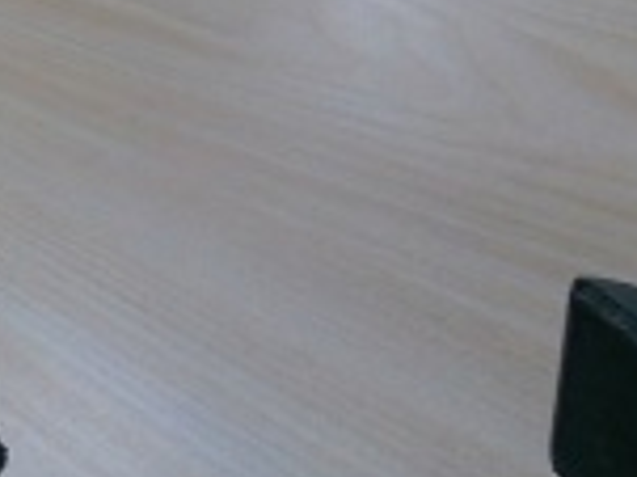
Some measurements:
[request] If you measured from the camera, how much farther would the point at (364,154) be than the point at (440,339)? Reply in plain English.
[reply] About 3.1 centimeters.
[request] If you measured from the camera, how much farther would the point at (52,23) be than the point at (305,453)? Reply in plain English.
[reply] About 8.6 centimeters.
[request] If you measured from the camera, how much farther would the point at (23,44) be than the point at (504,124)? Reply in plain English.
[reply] About 3.6 centimeters.
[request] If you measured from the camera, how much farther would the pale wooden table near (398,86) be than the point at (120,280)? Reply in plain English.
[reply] About 2.9 centimeters.
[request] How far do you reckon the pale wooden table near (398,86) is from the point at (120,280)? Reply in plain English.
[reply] About 7.5 centimeters apart.
